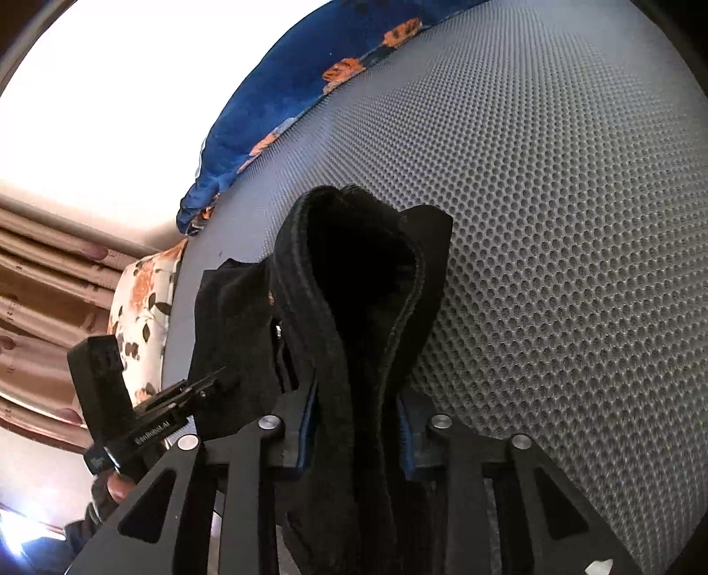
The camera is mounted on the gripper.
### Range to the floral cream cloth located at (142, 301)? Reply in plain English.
In this image, the depth of the floral cream cloth located at (142, 301) is roughly 25.8 inches.

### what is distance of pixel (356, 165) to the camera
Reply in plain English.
Pixel (356, 165) sits 8.6 inches from the camera.

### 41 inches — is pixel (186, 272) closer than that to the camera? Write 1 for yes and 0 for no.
1

